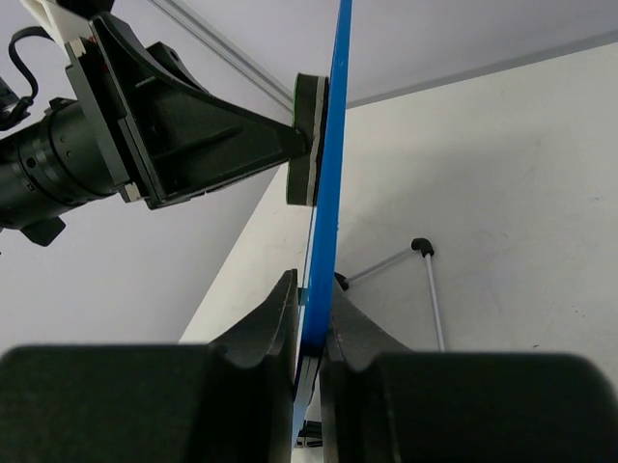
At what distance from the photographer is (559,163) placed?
0.280 m

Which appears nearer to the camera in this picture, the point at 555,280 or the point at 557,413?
the point at 557,413

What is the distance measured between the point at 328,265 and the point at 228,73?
736 mm

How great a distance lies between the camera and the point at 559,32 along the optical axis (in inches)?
13.67

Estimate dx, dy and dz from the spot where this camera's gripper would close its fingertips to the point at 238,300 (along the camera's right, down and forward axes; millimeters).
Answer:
(-114, 84, 452)

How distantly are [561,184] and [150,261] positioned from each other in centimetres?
68.1

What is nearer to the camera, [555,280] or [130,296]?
[555,280]

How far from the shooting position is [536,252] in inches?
10.23

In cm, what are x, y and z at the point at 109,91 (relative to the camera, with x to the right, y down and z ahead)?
(-10.5, -7.6, 19.6)

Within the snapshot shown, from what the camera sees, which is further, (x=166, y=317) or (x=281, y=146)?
(x=166, y=317)

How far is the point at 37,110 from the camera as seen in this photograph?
0.609 metres

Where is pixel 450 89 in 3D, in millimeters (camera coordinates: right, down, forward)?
(164, -173, 438)

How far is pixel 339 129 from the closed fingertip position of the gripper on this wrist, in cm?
6.3

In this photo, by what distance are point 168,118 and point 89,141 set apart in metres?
0.049

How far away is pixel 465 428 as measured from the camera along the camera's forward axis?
2.9 cm

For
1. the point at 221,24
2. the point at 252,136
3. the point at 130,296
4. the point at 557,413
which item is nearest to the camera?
the point at 557,413

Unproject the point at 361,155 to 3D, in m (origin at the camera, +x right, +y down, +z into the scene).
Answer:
(0.071, -0.112, 0.522)

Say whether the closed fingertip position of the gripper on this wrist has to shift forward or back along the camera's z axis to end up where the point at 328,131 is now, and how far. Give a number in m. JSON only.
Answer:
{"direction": "back", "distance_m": 0.037}

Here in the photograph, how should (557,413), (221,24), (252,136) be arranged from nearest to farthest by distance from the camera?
1. (557,413)
2. (252,136)
3. (221,24)

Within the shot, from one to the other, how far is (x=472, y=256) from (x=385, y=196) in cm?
15.2

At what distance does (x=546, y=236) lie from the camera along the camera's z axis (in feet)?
0.853

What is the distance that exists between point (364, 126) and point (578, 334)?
0.417 m

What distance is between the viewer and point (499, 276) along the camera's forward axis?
27.3 centimetres

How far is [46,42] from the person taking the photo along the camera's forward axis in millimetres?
600

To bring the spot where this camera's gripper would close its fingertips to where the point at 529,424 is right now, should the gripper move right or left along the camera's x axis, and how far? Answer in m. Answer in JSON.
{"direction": "right", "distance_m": 0.019}

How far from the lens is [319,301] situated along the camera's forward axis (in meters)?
0.092

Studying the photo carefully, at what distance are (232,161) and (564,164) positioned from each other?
9.54 inches
